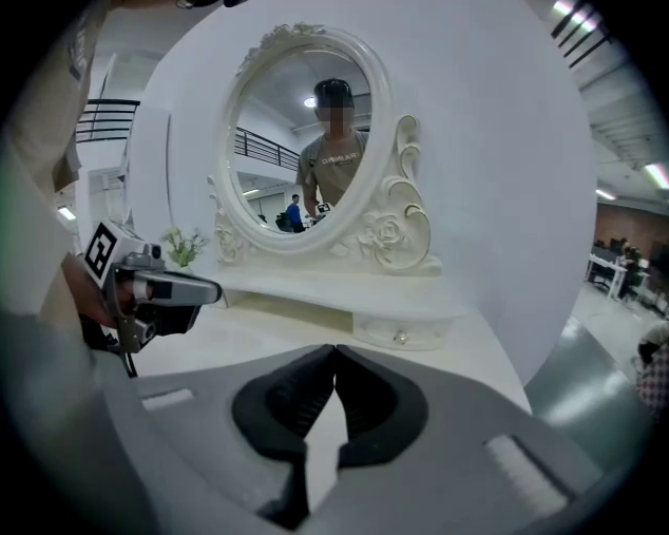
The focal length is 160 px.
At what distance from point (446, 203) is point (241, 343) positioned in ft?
1.711

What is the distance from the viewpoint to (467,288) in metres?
0.315

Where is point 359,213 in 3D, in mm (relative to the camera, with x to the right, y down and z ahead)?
(51, -111, 316)

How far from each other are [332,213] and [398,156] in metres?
0.175

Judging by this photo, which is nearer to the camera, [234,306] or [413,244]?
[413,244]

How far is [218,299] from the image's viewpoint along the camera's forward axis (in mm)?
168

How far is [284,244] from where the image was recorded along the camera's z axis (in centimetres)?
39.6

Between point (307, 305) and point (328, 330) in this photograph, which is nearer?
point (328, 330)

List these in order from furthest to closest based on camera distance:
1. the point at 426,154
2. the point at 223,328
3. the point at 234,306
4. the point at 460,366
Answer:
the point at 234,306, the point at 223,328, the point at 426,154, the point at 460,366

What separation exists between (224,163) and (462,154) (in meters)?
0.653

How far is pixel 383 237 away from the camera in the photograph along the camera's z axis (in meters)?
0.301

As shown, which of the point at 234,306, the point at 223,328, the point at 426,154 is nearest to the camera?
the point at 426,154

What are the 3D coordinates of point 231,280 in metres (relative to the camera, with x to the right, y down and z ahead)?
(-0.287, 0.036, 0.400)

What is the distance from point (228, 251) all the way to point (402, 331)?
1.874 ft

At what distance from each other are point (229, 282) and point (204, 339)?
16.1 centimetres

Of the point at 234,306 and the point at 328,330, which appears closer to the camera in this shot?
the point at 328,330

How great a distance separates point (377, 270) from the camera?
0.351m

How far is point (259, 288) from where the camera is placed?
0.340m

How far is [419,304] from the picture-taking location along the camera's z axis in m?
0.229

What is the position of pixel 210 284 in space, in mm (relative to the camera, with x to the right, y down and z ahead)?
(-147, 20, 161)

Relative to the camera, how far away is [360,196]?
299mm

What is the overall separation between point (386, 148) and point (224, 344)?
52.6cm

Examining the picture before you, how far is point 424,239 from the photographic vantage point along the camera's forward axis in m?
0.291
